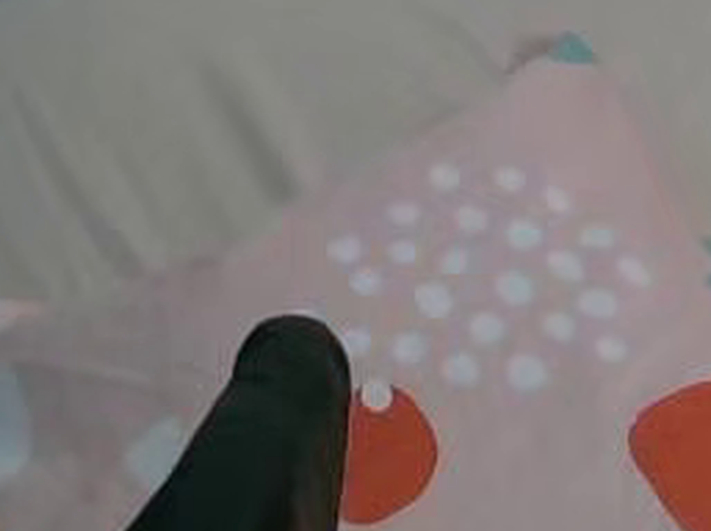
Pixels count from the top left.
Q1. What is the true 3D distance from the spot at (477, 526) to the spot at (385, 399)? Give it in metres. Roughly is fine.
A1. Approx. 0.06 metres.

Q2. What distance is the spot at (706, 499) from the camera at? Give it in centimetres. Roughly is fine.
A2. Approx. 34 centimetres.

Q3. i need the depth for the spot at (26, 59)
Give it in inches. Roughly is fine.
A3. Approx. 33 inches.

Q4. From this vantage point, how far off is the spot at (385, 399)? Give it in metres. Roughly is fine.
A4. Approx. 0.38 metres.

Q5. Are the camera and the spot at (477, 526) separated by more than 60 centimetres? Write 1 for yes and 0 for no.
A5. 0

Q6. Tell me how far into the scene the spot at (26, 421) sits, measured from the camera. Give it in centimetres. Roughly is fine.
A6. Approx. 42 centimetres.

